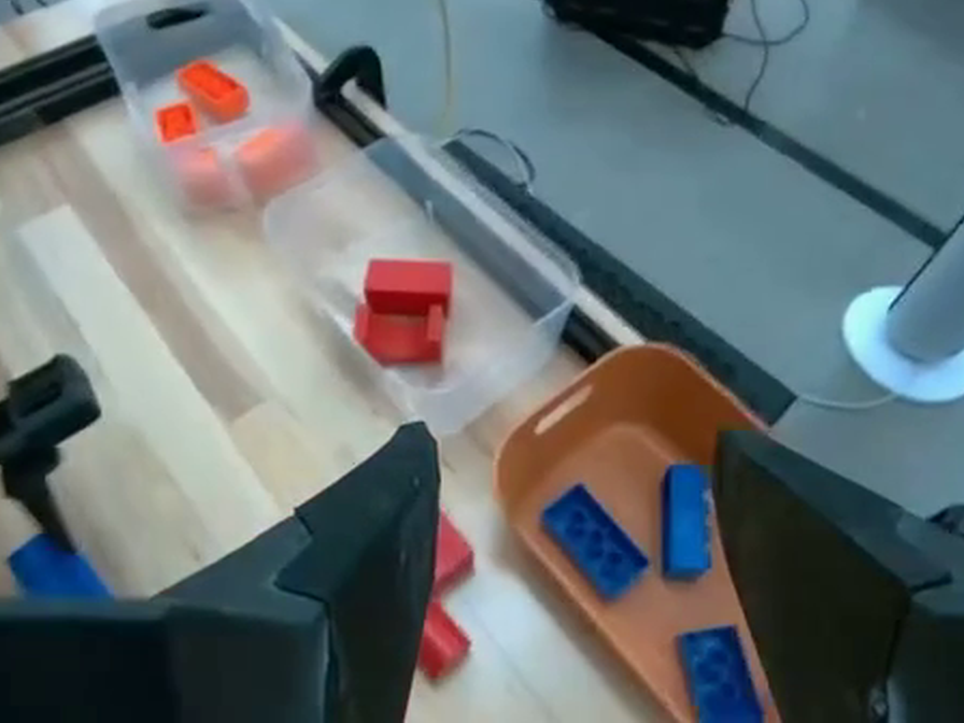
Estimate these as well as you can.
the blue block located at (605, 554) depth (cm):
40.7
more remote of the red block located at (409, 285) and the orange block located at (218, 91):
orange block
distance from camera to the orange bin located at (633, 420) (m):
0.468
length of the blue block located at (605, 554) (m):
0.064
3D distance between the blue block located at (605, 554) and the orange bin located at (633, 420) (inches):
3.8
